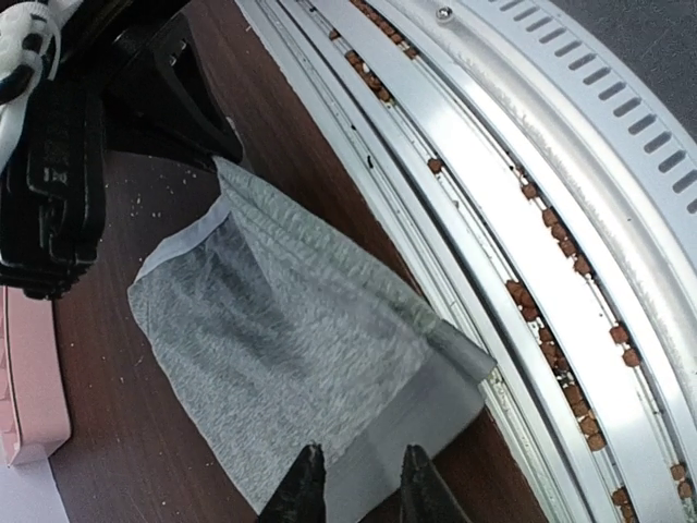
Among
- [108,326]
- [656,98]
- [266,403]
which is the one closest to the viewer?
[656,98]

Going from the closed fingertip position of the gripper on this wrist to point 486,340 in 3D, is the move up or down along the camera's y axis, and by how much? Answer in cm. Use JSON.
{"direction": "up", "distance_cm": 2.3}

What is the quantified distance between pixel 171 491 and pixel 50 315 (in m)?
0.352

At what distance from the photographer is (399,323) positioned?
0.163m

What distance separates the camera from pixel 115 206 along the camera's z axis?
332 mm

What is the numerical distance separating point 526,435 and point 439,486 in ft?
0.302

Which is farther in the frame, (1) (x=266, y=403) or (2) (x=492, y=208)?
(1) (x=266, y=403)

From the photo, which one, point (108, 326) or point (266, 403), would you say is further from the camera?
point (108, 326)

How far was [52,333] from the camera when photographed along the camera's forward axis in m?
0.392

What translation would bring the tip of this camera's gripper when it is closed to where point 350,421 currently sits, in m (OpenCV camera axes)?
(-0.005, 0.021, 0.080)

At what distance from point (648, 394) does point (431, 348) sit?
10.1 cm

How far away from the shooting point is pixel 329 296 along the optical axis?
177 mm

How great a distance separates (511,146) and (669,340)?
4.45 inches

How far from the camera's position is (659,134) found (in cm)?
12.0

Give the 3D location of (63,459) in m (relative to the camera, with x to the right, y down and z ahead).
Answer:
(-0.448, 0.283, 0.383)

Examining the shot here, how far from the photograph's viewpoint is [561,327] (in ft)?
0.452

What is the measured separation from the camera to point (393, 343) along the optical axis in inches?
6.51

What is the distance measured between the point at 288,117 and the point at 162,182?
0.143m

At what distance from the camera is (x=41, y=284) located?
2.59 inches

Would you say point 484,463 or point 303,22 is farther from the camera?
point 303,22

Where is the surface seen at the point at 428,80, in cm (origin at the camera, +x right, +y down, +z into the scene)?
(3.9, -10.5, 18.0)

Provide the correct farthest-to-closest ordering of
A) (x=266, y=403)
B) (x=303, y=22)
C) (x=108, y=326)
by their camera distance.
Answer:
(x=108, y=326) → (x=303, y=22) → (x=266, y=403)

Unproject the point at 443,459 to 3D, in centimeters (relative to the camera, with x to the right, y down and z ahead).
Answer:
(4.0, 8.8, 15.4)

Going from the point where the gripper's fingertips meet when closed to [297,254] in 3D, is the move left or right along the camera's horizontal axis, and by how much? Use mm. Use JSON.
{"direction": "left", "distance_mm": 30}

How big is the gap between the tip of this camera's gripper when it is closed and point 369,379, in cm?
7.8

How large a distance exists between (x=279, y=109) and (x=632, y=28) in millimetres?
223

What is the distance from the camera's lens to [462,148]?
167mm
